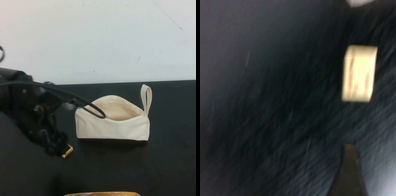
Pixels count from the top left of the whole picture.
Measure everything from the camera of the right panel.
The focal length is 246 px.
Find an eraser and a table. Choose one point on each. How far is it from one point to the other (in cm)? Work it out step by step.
Eraser: pixel (359, 73), depth: about 18.9 cm
Table: pixel (261, 102), depth: about 20.3 cm
Gap across the image: about 8.1 cm
Depth gap = 20.3 - 18.9 = 1.4 cm
Distance = sqrt(gap across the image^2 + depth gap^2) = sqrt(8.1^2 + 1.4^2) = 8.2 cm
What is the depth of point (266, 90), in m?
0.20
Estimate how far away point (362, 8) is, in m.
0.19
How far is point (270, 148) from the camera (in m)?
0.21
